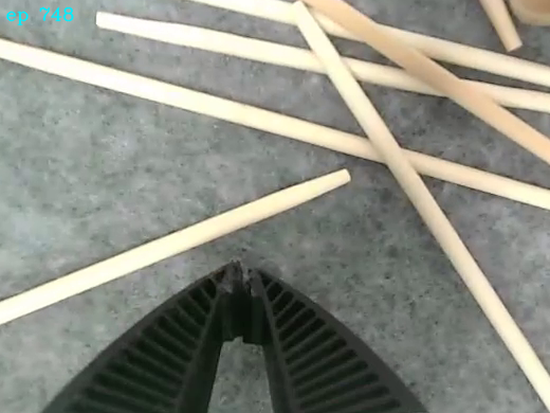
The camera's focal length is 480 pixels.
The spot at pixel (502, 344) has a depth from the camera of 14.7 cm.
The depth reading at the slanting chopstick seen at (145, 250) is 13.4 cm.
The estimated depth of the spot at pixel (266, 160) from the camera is 14.2 cm.
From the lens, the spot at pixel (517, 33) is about 15.2 cm away.
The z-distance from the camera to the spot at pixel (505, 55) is 15.0 cm.
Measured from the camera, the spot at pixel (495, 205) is 14.9 cm away.
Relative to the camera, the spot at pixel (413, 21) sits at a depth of 14.8 cm.
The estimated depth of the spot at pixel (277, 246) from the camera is 14.2 cm.
